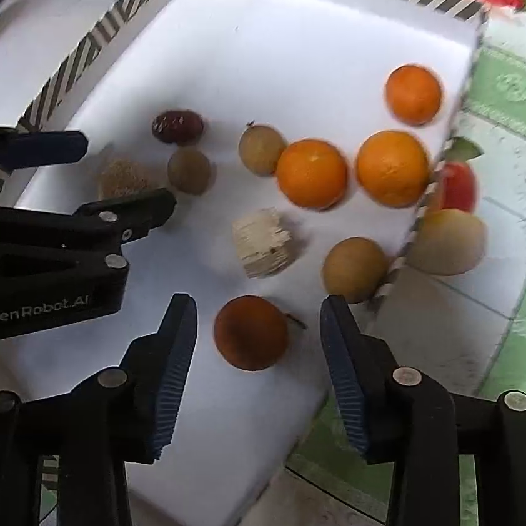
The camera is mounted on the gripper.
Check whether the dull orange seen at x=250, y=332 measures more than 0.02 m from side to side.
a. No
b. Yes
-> b
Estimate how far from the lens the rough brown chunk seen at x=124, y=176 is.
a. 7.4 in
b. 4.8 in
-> a
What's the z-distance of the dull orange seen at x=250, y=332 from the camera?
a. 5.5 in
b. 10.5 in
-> a
